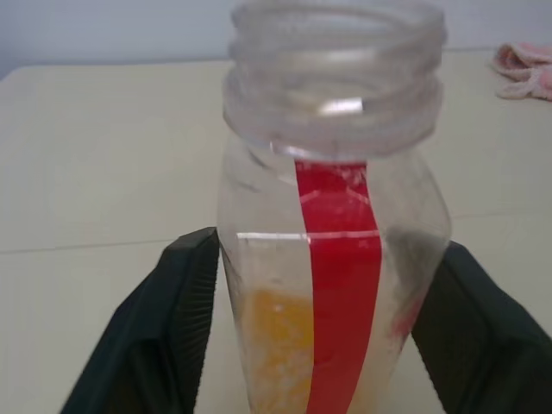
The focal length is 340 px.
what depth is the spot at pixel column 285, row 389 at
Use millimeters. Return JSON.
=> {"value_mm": 84}
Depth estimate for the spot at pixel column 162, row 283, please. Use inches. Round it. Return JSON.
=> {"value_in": 3}
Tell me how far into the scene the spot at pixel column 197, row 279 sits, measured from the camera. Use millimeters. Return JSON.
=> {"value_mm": 73}
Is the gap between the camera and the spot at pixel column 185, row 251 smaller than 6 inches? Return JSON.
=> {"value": true}
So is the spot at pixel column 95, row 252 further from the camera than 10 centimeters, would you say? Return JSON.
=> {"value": true}
